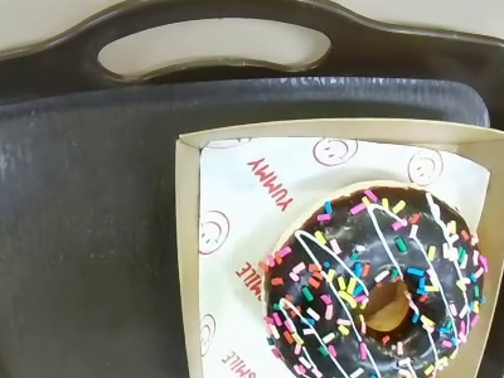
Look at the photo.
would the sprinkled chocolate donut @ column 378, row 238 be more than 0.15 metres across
no
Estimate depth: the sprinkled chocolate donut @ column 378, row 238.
16.0 centimetres
